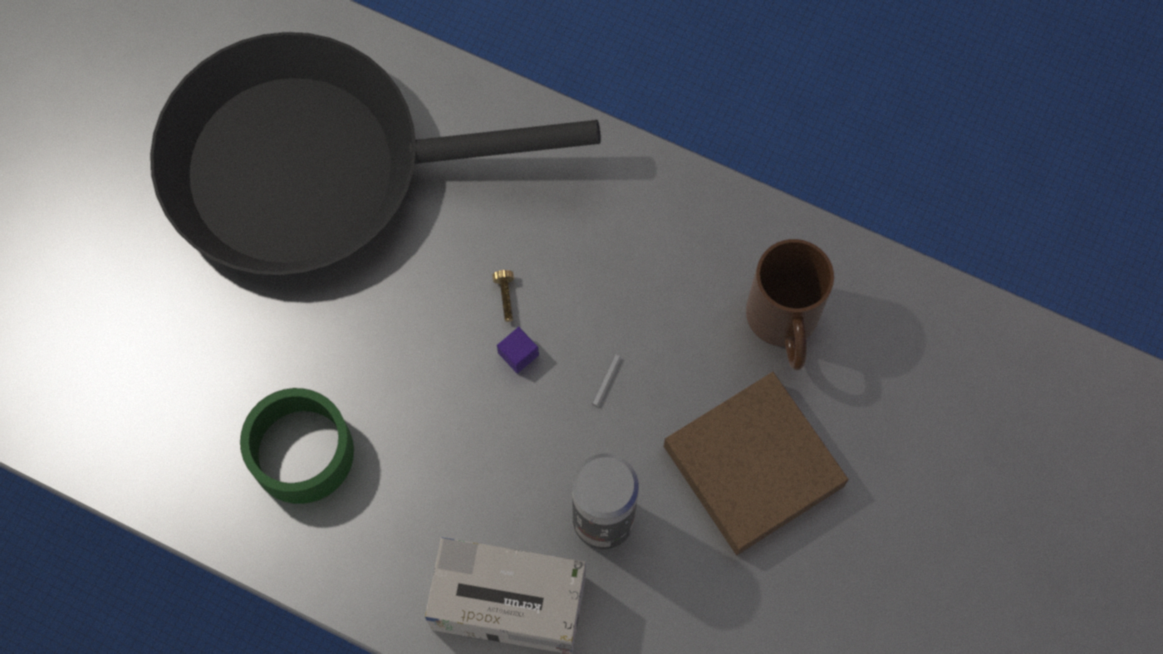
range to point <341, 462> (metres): 1.45
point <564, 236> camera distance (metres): 1.57
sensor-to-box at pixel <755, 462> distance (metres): 1.47
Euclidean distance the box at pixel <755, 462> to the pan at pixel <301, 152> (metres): 0.51
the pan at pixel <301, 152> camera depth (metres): 1.59
